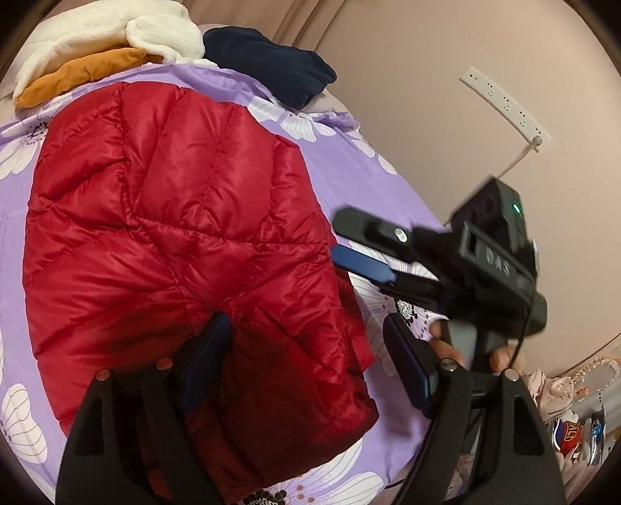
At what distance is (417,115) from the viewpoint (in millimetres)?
816

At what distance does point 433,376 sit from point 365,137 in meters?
1.19

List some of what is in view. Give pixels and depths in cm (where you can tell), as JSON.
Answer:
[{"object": "power strip", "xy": [504, 104]}, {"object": "white fleece", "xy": [108, 35]}, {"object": "navy garment", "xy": [271, 65], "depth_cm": 39.5}, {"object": "orange garment", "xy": [85, 74]}, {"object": "red quilted puffer jacket", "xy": [174, 232]}, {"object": "purple flowered bedspread", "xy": [349, 155], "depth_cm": 48.2}]

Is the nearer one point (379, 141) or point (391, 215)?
point (391, 215)

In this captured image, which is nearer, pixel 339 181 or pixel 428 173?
pixel 339 181

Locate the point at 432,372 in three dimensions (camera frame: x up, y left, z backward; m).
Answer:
(-0.042, -0.043, -0.069)

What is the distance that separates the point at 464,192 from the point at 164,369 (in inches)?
39.09

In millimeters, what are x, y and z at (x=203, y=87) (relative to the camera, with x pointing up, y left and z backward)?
(333, 214, -353)

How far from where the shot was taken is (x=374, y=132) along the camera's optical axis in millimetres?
1006

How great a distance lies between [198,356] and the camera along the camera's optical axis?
7.9 cm

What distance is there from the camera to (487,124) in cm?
60.4

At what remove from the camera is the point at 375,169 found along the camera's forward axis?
1.653ft

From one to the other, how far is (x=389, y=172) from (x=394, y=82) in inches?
27.12

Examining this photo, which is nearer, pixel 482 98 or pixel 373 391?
pixel 373 391

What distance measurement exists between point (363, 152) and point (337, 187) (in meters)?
0.21

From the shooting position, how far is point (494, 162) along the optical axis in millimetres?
634

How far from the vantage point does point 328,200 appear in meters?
0.36

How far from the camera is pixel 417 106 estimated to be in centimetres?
80.2
